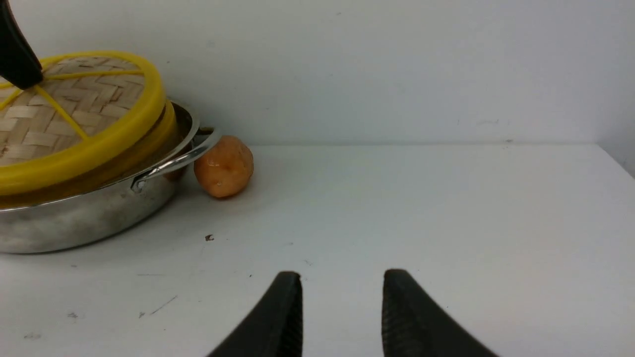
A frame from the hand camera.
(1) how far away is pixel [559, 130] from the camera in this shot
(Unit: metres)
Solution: Around 0.582m.
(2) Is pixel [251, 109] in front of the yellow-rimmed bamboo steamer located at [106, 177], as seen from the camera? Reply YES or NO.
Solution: NO
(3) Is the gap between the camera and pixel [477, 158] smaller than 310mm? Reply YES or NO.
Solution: NO
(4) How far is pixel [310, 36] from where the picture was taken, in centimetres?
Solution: Maybe 54.4cm.
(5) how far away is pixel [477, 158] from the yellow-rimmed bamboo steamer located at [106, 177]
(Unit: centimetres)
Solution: My estimate is 41.4cm.
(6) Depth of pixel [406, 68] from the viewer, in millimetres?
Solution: Pixel [406, 68] sits about 555mm away.
